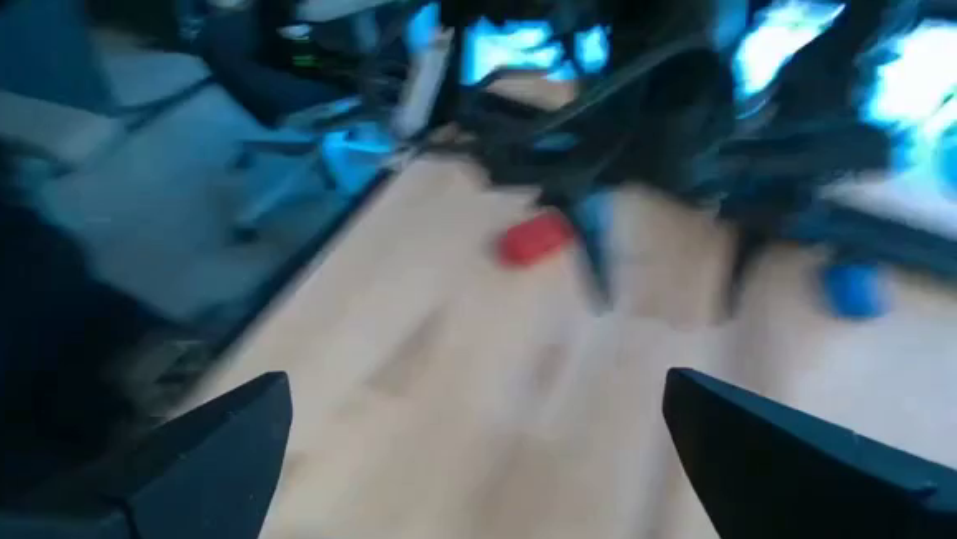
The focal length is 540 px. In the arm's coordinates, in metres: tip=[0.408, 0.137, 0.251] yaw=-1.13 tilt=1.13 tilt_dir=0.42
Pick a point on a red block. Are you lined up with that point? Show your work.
Red block: at (529, 240)
Going straight down, the gripper lands: below the image
Error right in the image ≈ 0.079 m
Error up in the image ≈ 0.312 m
Image right, in the arm's axes = (cos(yaw), sin(yaw)) = (cos(-1.13), sin(-1.13)) = (0.427, -0.904)
Image up, in the arm's axes = (-sin(yaw), cos(yaw)) = (0.904, 0.427)
Move = error right × image right + error up × image up = 0.079 × (0.427, -0.904) + 0.312 × (0.904, 0.427) = (0.316, 0.062) m
Goal = tip + move = (0.408, 0.137) + (0.316, 0.062) = (0.724, 0.199) m
Distance to move = √(0.316² + 0.062²) = 0.322 m
Lined up (within 0.02 m)? 0.322 ≥ 0.02, so no
